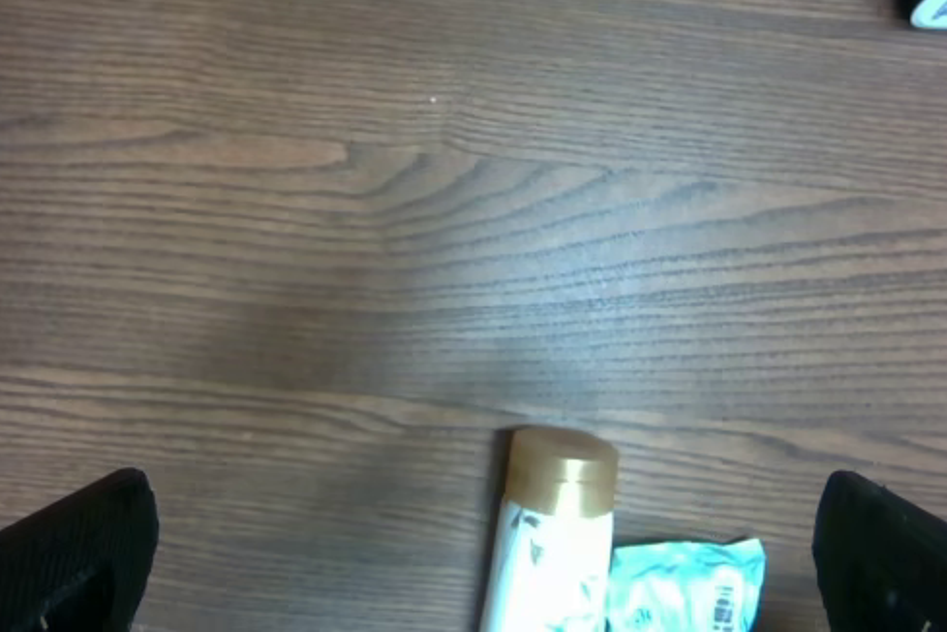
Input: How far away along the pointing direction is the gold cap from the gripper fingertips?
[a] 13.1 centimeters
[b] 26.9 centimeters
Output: [a] 13.1 centimeters
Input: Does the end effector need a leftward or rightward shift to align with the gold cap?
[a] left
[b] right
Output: [b] right
